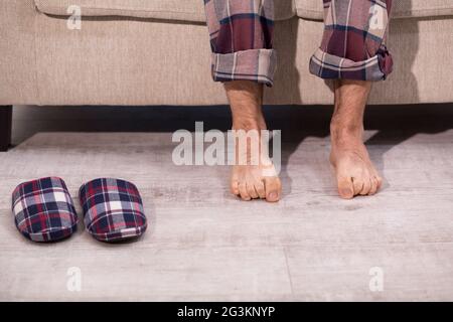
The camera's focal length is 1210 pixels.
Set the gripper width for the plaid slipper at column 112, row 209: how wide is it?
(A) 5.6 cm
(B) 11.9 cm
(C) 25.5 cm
B
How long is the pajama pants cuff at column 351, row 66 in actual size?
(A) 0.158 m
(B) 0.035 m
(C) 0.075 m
A
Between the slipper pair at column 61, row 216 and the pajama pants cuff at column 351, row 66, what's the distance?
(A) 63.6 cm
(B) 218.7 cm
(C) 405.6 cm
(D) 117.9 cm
A
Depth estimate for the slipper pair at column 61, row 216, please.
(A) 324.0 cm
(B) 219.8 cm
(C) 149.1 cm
B
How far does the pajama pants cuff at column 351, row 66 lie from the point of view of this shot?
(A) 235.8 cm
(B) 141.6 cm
A
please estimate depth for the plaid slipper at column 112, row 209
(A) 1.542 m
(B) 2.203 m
B
